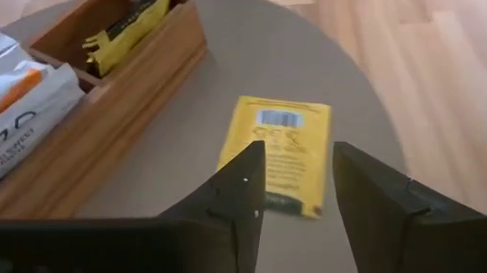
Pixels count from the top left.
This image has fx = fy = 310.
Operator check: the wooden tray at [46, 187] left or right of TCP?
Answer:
left
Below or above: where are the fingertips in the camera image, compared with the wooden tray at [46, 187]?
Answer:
above
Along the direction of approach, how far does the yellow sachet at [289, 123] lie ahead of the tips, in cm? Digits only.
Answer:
9.2
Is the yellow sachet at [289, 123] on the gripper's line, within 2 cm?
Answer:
no
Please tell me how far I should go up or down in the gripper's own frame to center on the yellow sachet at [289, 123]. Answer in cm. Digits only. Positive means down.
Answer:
3.1
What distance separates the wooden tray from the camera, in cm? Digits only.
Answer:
15.5
